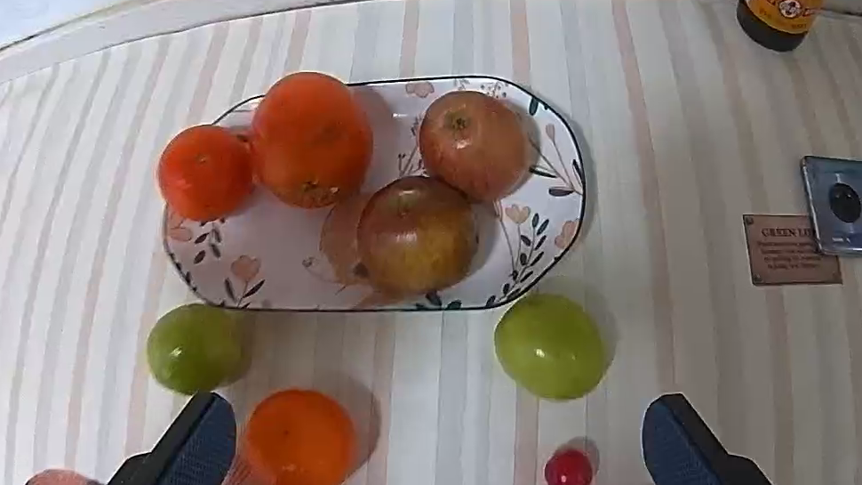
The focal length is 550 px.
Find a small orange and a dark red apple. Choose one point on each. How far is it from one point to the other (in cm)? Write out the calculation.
Small orange: at (299, 440), depth ≈ 26.6 cm
Dark red apple: at (473, 134), depth ≈ 29.2 cm
Offset across the image ≈ 18.4 cm
Depth offset = 29.2 - 26.6 = 2.6 cm
Distance = sqrt(offset across the image^2 + depth offset^2) = sqrt(18.4^2 + 2.6^2) = 18.6 cm
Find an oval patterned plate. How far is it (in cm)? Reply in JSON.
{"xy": [265, 259], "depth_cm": 34.7}
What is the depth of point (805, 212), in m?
0.317
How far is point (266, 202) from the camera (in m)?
0.362
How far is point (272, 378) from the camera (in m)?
0.327
